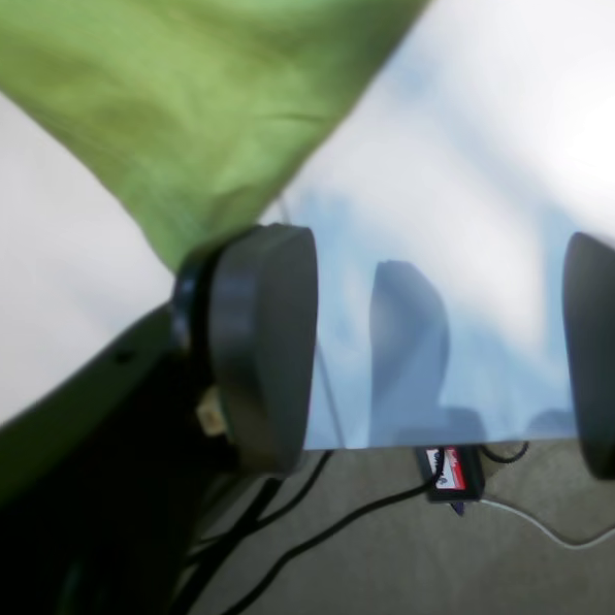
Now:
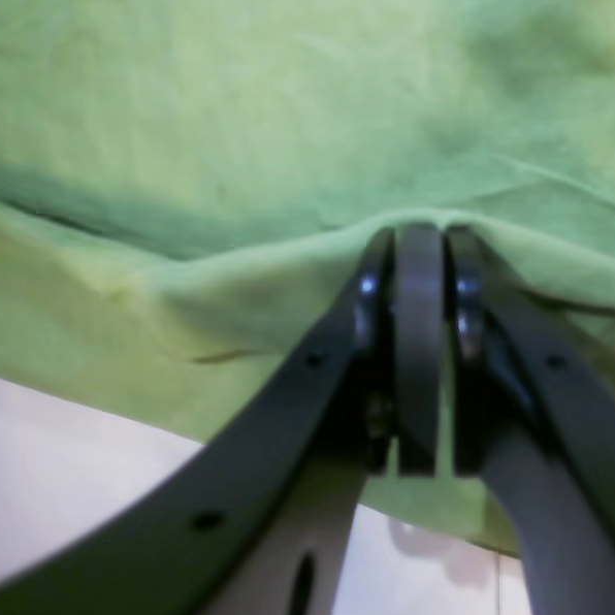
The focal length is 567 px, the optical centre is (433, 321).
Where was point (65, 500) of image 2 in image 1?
out of view
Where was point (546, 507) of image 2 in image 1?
on the gripper
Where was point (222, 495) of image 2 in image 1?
on the gripper
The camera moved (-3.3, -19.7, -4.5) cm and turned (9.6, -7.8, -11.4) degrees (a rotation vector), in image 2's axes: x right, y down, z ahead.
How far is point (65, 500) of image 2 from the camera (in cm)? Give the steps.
In image 1: out of view, so can't triangulate
Depth by eye ≈ 29.0 cm
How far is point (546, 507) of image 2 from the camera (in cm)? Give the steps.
In image 1: it moves with the camera, so can't triangulate
Depth by eye ≈ 7.6 cm
